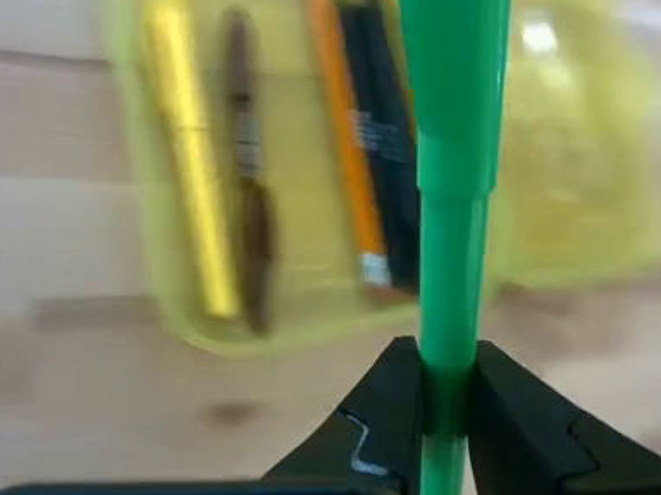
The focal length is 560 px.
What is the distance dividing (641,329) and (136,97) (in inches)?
11.51

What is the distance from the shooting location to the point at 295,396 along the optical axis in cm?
23.3

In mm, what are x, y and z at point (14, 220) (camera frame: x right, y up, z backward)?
(-112, 9, -212)

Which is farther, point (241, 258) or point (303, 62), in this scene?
point (303, 62)

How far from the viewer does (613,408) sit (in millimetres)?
291

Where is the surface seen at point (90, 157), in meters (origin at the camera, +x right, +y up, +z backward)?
(-0.091, 0.034, -0.225)

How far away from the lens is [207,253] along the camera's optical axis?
0.220 metres

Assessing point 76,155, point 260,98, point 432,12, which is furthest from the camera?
point 260,98

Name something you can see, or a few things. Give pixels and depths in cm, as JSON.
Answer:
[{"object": "yellow pen", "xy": [190, 157], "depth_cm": 22.5}, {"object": "orange pencil", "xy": [339, 124], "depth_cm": 25.8}, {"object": "green pen", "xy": [448, 176], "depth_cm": 7.4}]

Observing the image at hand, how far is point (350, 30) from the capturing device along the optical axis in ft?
0.875

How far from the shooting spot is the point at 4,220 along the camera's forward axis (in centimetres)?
21.1

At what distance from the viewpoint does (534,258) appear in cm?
29.1

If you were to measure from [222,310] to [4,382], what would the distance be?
0.075 metres

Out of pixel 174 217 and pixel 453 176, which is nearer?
pixel 453 176

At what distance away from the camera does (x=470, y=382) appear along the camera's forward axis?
0.302 ft

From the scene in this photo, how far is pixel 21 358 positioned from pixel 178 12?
0.476ft

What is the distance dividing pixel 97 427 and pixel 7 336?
4.4 centimetres

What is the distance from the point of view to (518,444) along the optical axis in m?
0.069
